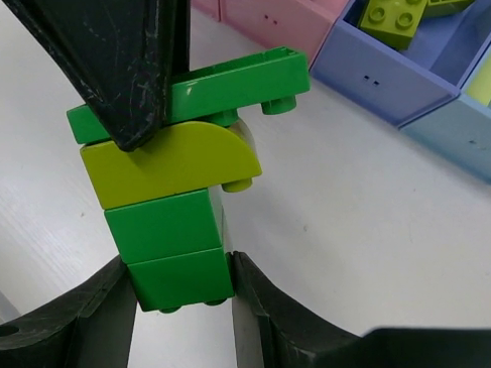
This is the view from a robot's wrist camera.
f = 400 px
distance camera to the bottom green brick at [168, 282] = 13.0cm
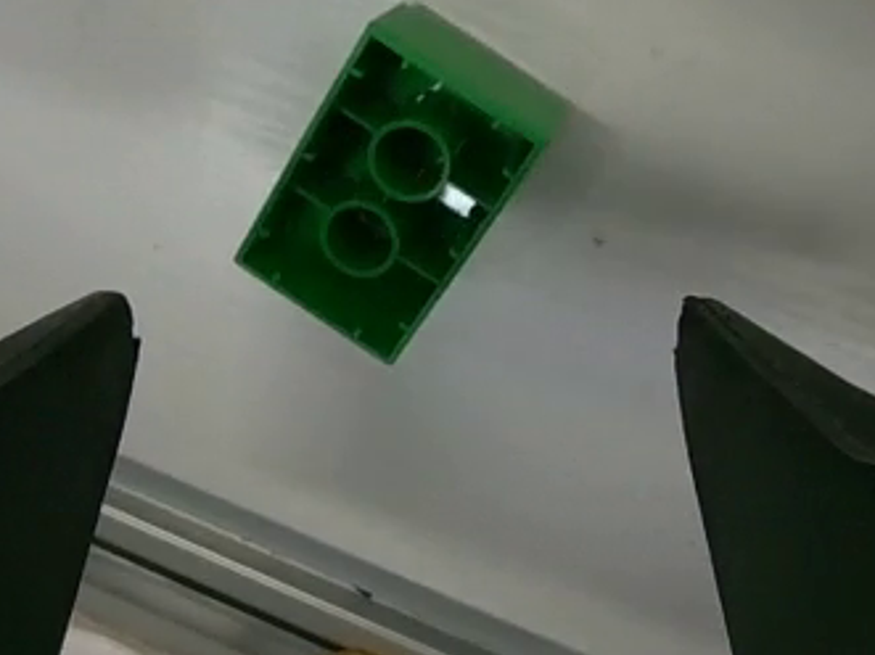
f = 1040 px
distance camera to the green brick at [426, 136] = 16.0cm
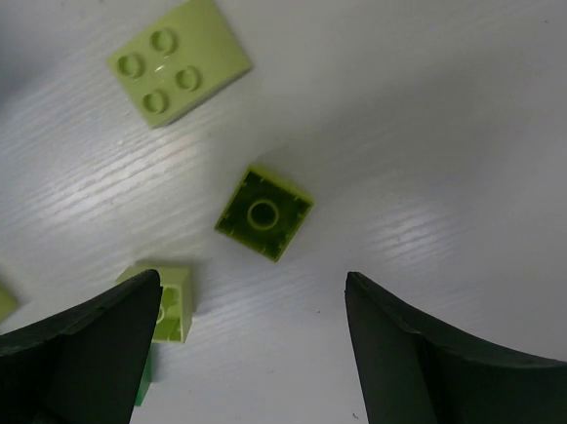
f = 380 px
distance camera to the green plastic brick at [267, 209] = 16.7cm
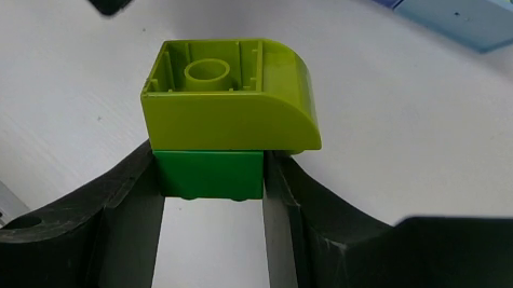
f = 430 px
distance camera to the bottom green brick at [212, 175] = 12.7cm
